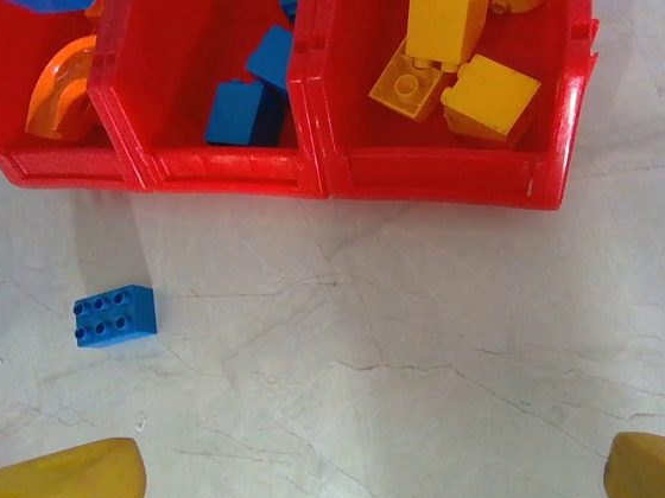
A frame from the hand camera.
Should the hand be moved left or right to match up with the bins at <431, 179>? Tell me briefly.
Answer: Right, that's it.
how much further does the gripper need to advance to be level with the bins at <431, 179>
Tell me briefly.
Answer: Approx. 167 mm.
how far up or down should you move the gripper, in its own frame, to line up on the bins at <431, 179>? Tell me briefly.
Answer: Looks like 17 mm up.
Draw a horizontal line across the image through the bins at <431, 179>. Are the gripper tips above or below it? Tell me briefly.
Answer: The gripper tips appear below the bins at <431, 179> in the image.
